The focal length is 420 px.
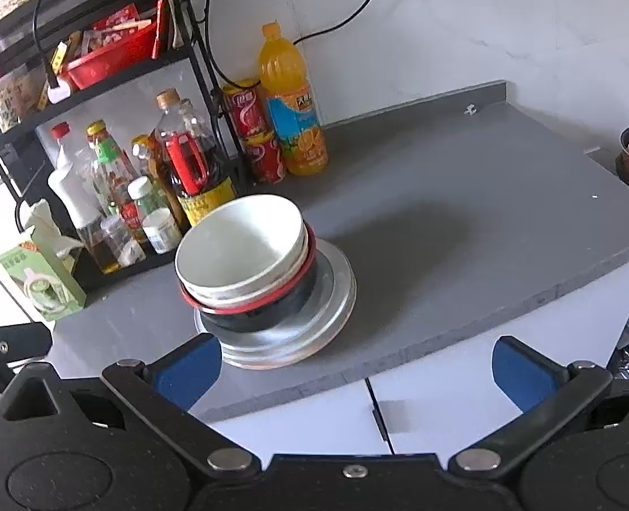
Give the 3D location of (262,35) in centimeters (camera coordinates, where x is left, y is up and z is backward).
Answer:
(9.9, 38.7, -67.3)

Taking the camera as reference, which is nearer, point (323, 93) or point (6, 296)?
point (323, 93)

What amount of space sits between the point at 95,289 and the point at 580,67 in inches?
46.02

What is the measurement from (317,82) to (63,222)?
580 mm

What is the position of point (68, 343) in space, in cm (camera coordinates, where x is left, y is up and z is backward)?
(40.9, -14.8, -60.1)

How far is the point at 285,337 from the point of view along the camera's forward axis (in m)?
0.446

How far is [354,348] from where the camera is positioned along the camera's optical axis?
1.538 ft

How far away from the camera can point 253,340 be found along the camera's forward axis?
0.451 metres

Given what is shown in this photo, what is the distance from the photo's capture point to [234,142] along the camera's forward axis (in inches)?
30.37

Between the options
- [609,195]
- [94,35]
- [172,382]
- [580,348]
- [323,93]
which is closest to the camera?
[172,382]

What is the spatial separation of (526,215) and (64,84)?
730mm

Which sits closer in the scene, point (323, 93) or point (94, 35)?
point (94, 35)

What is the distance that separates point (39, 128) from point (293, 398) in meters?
0.692

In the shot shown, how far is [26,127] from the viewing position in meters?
0.524

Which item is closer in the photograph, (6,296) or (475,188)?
(475,188)

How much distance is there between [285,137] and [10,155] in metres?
0.513

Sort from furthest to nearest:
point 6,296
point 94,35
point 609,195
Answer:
point 6,296 > point 609,195 > point 94,35

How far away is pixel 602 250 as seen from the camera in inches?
18.03

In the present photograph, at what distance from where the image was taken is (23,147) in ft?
2.068

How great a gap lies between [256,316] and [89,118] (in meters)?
0.542

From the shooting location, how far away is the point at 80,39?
0.561 meters

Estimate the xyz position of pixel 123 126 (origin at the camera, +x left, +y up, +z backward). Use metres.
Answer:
(0.369, 0.239, -0.715)

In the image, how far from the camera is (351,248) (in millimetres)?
593
